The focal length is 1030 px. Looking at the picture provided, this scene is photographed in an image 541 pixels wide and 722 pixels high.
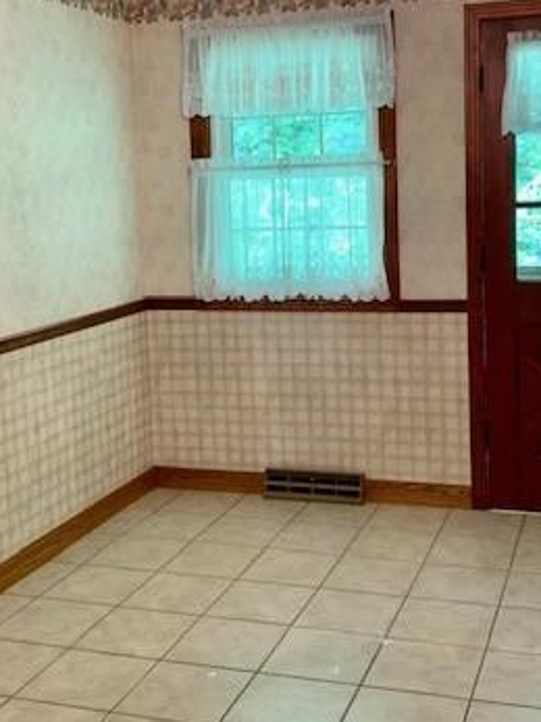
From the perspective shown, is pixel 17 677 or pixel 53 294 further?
pixel 53 294

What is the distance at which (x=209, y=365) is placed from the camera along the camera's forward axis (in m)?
4.96

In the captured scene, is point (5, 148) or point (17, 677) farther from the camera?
point (5, 148)

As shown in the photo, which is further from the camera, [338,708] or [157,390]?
[157,390]

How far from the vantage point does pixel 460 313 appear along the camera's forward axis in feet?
14.7

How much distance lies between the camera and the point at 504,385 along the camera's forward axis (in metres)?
4.51

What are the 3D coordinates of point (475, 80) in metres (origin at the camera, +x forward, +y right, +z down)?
(4.29, 0.87, -1.19)

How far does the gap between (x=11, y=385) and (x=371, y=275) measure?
1.62m

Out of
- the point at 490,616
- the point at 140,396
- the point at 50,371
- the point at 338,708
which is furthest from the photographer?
the point at 140,396

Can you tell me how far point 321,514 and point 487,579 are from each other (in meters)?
0.98

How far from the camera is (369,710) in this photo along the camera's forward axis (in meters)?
2.96

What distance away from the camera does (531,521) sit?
447 centimetres

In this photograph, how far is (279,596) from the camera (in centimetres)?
377

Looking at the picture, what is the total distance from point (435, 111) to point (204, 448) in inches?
76.3

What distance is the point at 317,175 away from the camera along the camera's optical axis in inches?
178

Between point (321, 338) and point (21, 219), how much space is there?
149 cm

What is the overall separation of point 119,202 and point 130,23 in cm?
86

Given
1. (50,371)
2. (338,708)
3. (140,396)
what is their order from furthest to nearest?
(140,396)
(50,371)
(338,708)

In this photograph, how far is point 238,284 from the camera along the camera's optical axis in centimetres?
478

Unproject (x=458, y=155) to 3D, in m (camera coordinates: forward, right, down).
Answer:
(4.38, 0.81, -0.89)

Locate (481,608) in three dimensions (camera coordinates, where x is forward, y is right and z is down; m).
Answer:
(3.60, 0.73, 0.85)

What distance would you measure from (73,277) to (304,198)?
3.53ft

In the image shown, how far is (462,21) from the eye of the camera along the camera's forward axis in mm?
4282
